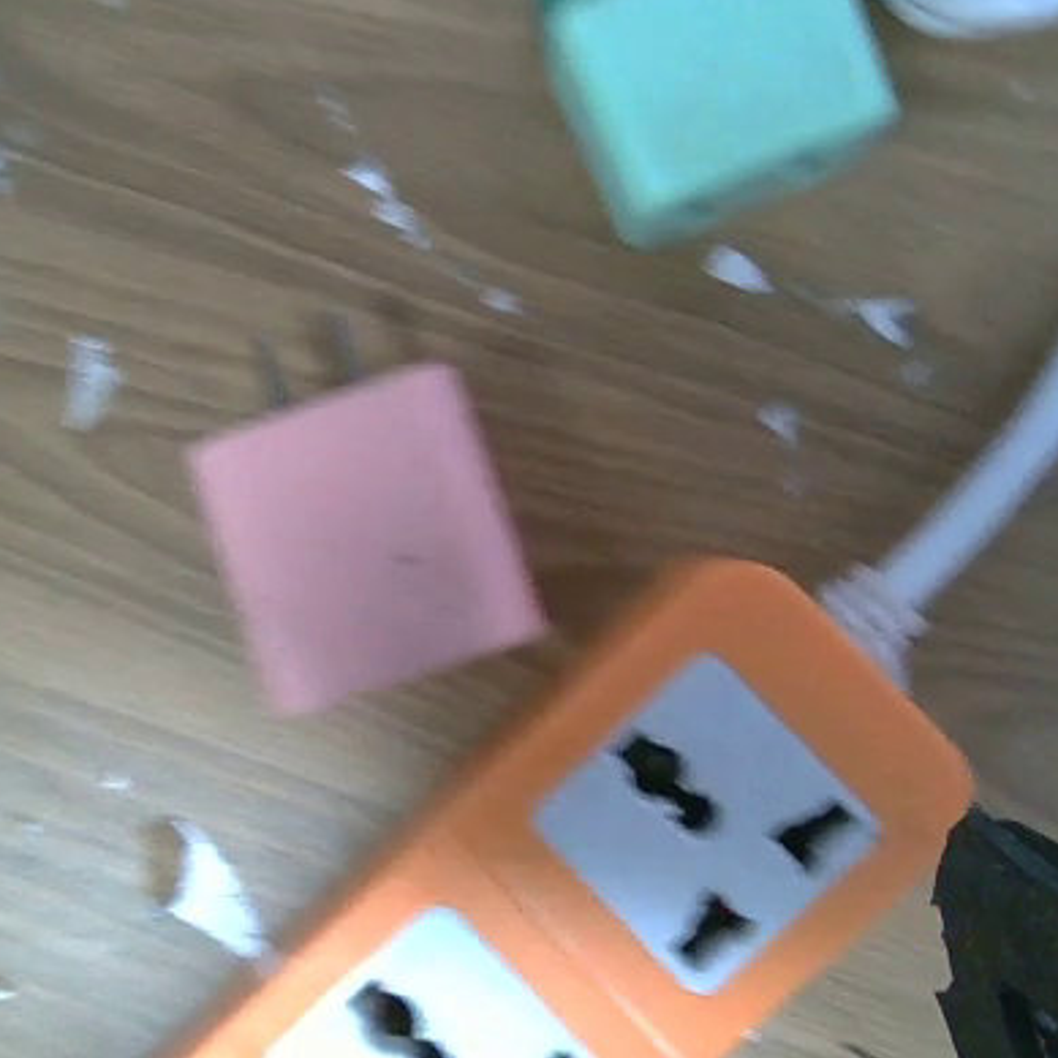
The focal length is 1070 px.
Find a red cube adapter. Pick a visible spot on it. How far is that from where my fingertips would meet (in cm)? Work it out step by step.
Where the fingertips would meet: at (444, 887), depth ≈ 9.6 cm
Red cube adapter: at (360, 529), depth ≈ 15.1 cm
Ahead = object depth - fingertip depth = 15.1 - 9.6 = 5.5 cm
Right of the fingertips ≈ -1.2 cm
Down from the fingertips ≈ -3.2 cm
Straight-line distance = sqrt(ahead^2 + right^2 + down^2) = sqrt(5.5^2 + (-1.2)^2 + (-3.2)^2) = 6.5 cm
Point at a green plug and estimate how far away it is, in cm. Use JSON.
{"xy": [711, 47], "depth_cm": 14.9}
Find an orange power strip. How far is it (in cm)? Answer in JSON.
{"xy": [673, 844], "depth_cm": 14.1}
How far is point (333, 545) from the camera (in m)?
0.151
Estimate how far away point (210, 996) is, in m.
0.177
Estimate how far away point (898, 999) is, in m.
0.167
